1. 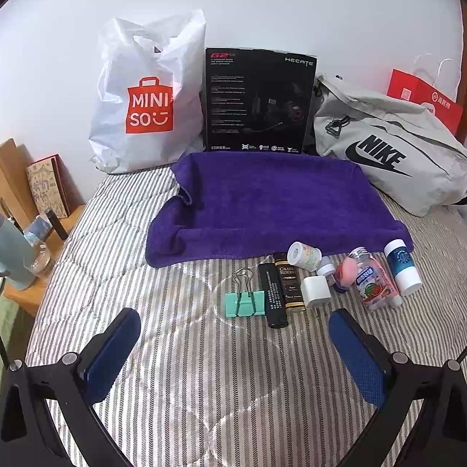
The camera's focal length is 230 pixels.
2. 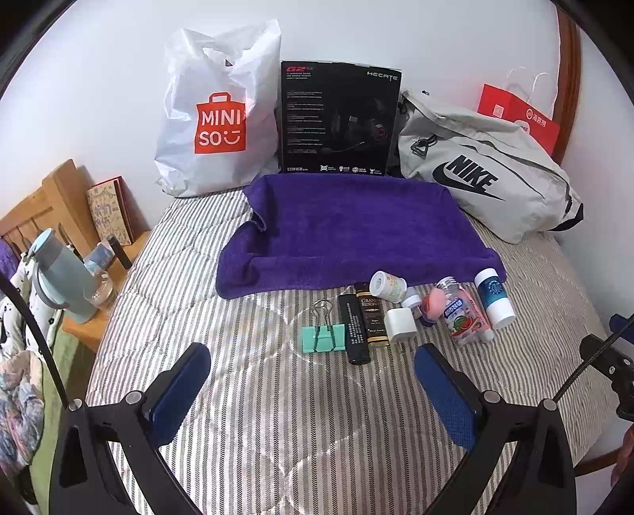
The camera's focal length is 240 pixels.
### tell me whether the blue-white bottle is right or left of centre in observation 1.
Right.

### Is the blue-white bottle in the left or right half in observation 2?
Right.

